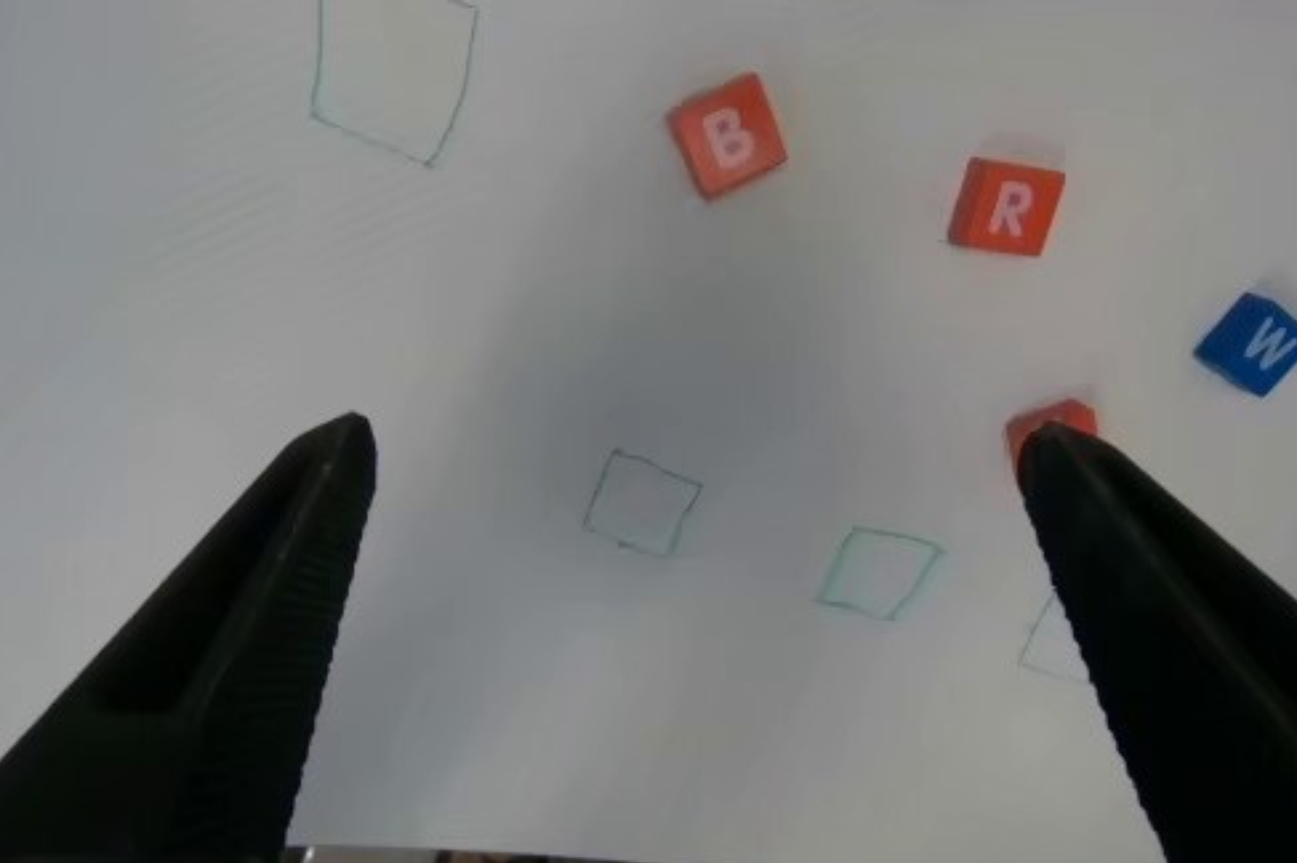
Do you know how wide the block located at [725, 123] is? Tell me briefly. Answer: Best guess: 3.0 centimeters.
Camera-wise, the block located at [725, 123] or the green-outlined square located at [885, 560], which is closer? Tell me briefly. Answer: the block
